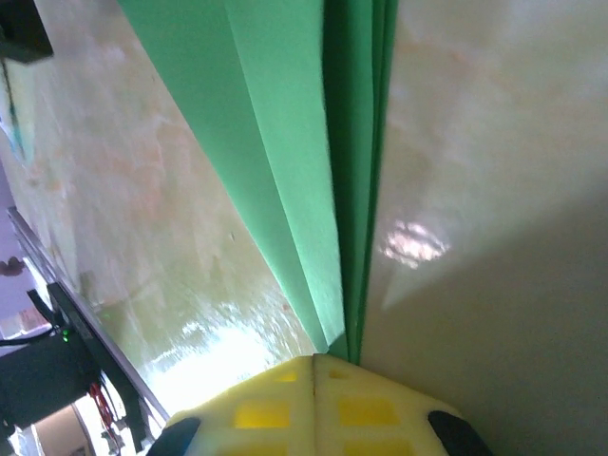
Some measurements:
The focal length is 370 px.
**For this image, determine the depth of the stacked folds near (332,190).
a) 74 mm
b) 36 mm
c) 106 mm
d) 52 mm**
a

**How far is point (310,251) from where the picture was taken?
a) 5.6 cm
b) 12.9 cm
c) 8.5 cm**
c

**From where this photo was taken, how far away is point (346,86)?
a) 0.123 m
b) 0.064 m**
b

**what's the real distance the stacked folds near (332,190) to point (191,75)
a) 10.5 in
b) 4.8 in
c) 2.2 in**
c

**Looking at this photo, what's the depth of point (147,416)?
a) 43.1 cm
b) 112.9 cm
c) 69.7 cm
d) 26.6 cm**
d

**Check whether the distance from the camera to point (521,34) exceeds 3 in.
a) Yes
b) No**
b

